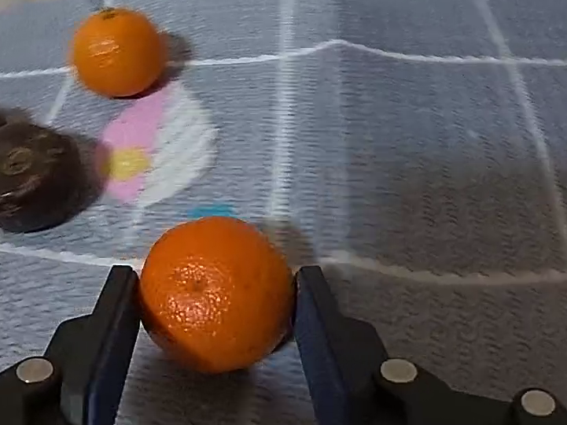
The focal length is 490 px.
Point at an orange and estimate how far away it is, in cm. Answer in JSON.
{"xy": [214, 286], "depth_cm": 10.2}
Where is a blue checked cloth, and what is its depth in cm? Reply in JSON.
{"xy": [520, 169], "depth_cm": 14.6}
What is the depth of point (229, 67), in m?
0.21
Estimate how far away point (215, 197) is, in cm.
16.4
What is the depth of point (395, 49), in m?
0.20
